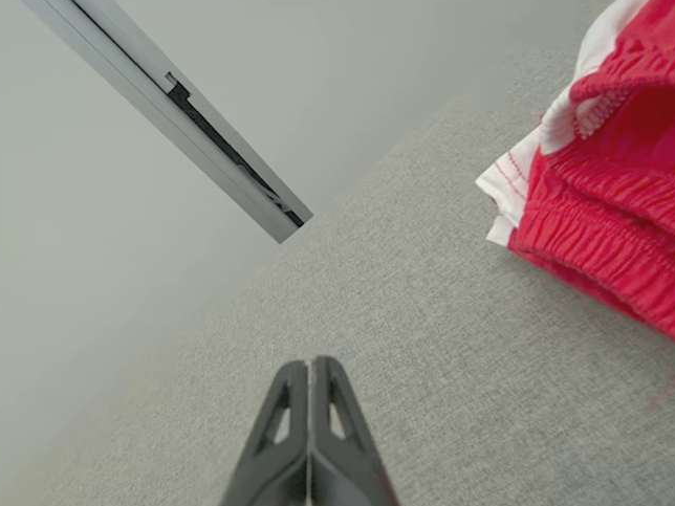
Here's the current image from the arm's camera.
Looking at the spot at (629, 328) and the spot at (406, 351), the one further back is the spot at (406, 351).
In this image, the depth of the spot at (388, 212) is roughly 32.6cm.
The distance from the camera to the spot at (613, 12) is 18.0cm.
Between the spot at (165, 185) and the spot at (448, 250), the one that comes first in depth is the spot at (448, 250).
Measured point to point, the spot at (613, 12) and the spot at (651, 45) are 2.5cm apart.
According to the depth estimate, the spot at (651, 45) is 16.2cm from the camera.
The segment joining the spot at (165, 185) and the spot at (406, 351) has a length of 50.2cm.
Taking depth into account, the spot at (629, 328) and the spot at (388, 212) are 17.3cm apart.
